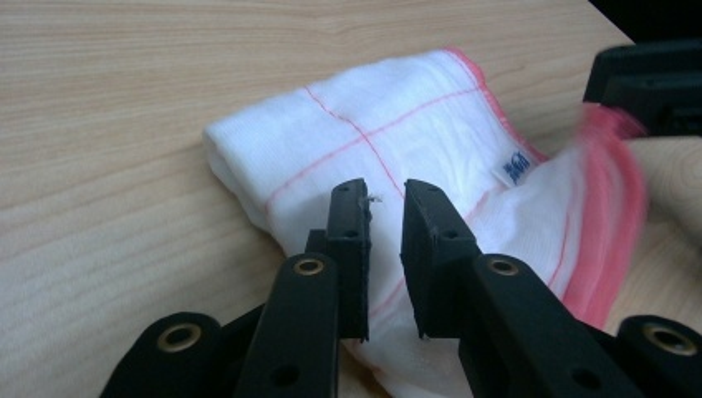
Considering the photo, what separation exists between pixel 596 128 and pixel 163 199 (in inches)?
6.29

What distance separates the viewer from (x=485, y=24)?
27.4cm

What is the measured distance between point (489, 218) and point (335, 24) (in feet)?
0.462

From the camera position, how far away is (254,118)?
0.391 feet

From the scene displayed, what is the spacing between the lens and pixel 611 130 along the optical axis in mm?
136

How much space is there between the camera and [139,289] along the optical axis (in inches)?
4.07

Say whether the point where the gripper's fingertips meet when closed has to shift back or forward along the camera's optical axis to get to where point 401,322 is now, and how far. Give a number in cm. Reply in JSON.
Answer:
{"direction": "back", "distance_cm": 2.2}

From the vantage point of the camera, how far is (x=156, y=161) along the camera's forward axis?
12.5cm

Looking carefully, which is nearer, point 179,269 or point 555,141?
point 179,269

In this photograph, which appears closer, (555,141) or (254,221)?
(254,221)

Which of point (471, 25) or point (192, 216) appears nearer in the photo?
point (192, 216)

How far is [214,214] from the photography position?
12.2cm

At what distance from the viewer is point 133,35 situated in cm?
15.0

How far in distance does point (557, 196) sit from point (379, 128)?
0.252 feet

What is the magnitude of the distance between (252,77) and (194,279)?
0.311 feet

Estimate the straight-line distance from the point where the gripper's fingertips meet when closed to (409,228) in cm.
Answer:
2.4

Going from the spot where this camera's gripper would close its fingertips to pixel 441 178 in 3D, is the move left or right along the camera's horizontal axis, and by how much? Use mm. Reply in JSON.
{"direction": "right", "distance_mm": 23}

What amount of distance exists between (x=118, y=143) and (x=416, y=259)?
10.9 cm

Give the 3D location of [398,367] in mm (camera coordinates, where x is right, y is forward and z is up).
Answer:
(11, 86, -40)

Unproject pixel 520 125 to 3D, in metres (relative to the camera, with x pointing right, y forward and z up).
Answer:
(0.103, 0.219, 0.045)

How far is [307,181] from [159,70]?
0.283 ft

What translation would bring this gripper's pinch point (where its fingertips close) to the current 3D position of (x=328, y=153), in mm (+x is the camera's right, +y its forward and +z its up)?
(-17, 5, 22)

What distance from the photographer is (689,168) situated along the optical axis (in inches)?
10.62

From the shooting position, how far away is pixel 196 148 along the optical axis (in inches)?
5.23

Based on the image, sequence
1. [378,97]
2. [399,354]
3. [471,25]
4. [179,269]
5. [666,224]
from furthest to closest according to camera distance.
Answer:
[471,25]
[666,224]
[378,97]
[179,269]
[399,354]

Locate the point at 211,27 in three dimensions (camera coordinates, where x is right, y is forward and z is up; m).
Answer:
(-0.066, 0.169, 0.081)

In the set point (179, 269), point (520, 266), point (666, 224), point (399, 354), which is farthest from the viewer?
point (666, 224)
